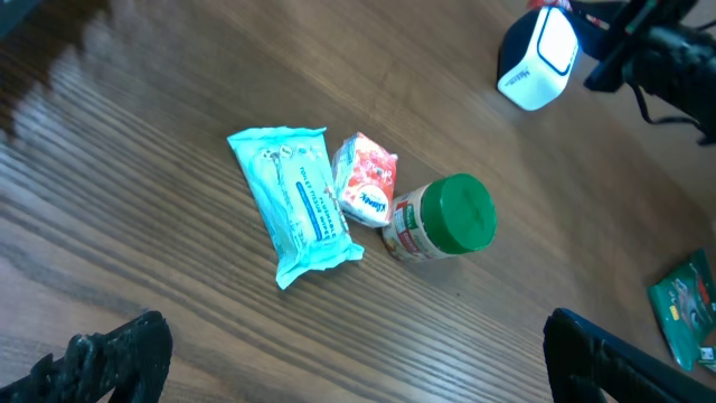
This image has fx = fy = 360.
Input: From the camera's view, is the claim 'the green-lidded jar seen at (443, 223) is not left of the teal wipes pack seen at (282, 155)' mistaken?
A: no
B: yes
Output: A
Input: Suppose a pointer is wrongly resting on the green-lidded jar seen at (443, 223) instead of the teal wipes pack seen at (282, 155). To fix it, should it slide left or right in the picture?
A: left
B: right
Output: A
